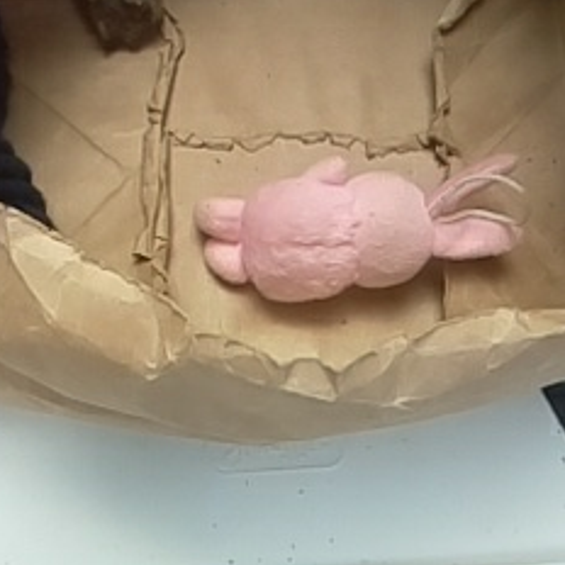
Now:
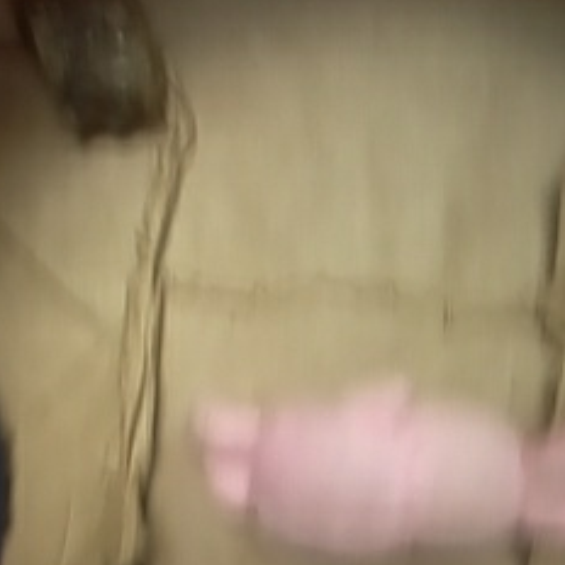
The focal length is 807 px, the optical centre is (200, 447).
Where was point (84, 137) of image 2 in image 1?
[107, 51]
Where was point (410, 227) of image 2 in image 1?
[337, 97]
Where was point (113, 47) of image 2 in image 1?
out of view
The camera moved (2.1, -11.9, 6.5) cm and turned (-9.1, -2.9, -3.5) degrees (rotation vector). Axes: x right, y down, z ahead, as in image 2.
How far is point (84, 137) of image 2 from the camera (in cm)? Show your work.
Match in image 1: (107, 51)
Lens distortion: too large to triangulate
Depth ≈ 21.5 cm
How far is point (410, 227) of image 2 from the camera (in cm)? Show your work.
Match in image 1: (337, 97)
Lens distortion: small
With the camera's turn undone = (337, 97) rotated by (9.1, 2.9, 3.5) degrees = (421, -61)
Disparity in y = -61 - 227 = -288 px
Pixels from centre = -61 - 447 = -508 px
Depth = (focal length · move down - pixels from centre · move ahead) / disparity = (807 · (-11.9) - (-508) · 6.5) / (-288) = (-9603.3 - (-3302)) / (-288) = -6301.3 / (-288) = 21.9 cm
